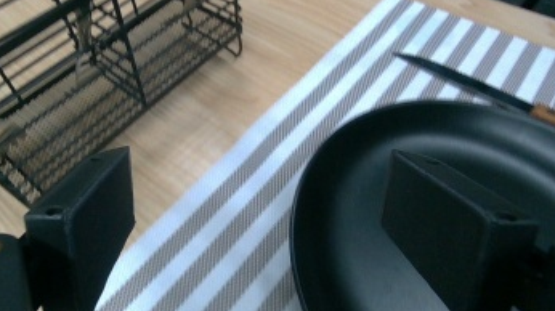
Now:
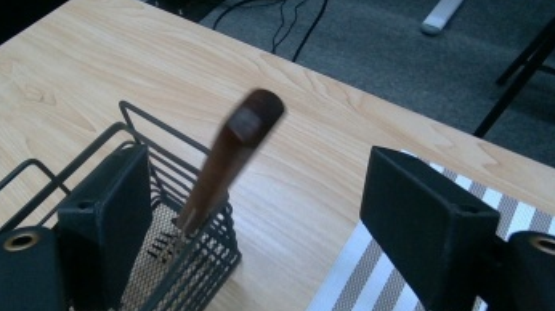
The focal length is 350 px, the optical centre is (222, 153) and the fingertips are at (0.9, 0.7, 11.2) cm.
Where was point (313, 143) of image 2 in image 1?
out of view
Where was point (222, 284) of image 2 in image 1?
[208, 59]
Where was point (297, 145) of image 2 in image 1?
out of view
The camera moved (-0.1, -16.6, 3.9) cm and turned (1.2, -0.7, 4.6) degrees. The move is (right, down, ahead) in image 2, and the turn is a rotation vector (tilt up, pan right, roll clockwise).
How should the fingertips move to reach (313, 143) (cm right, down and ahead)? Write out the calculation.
Match in image 1: out of view, so can't triangulate
Depth ≈ 33.0 cm
Right of the camera = (x - centre x) * depth / focal length = (313 - 222) * 33.0 / 350 = 8.6 cm
Down from the camera = (y - centre y) * depth / focal length = (143 - 153) * 33.0 / 350 = -0.9 cm
From the fingertips = (right, down, depth) - fingertips = (8.6, -0.9, 33.0) - (0.9, 0.7, 11.2) = (7.7, -1.6, 21.8) cm
Would the fingertips close on that exact spot? no
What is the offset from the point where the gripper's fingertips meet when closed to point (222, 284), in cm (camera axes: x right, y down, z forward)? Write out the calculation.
Match in image 1: (208, 59)
Lens distortion: small
Without the rotation = (208, 59) rotated by (-1.2, 0.7, -4.6) degrees = (205, 68)
Parallax in y = 68 - 284 = -216 px
Pixels from centre = 68 - 153 = -85 px
Depth = (focal length * move down - pixels from centre * move ahead) / parallax = (350 * (-16.6) - (-85) * 3.9) / (-216) = (-5810 - (-331.5)) / (-216) = -5478.5 / (-216) = 25.4 cm
Right of the camera = (x - centre x) * depth / focal length = (222 - 222) * 25.4 / 350 = 0.0 cm
Down from the camera = (y - centre y) * depth / focal length = (284 - 153) * 25.4 / 350 = 9.5 cm
From the fingertips = (right, down, depth) - fingertips = (0.0, 9.5, 25.4) - (0.9, 0.7, 11.2) = (-0.9, 8.8, 14.2) cm
Would the fingertips close on that exact spot? no
